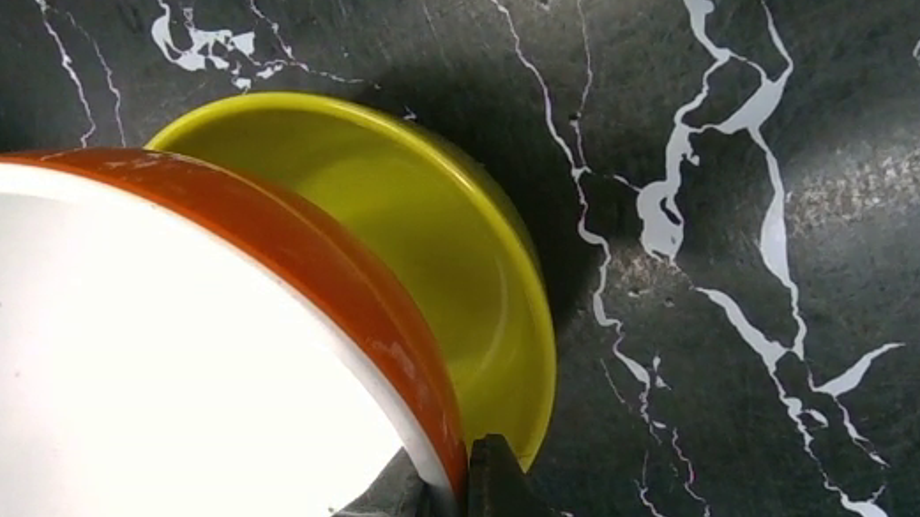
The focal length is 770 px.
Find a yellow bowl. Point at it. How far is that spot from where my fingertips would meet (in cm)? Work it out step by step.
Where the fingertips would meet: at (451, 449), depth ~ 14.9 cm
Yellow bowl: at (384, 173), depth ~ 19.4 cm
Forward = object depth - fingertip depth = 19.4 - 14.9 = 4.5 cm
Right of the fingertips ~ -2.0 cm
Down from the fingertips ~ -6.5 cm
Distance = sqrt(forward**2 + right**2 + down**2) = sqrt(4.5**2 + (-2.0)**2 + (-6.5)**2) = 8.2 cm
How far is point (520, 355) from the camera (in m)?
0.194
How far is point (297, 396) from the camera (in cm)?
16.0
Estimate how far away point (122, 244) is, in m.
0.141
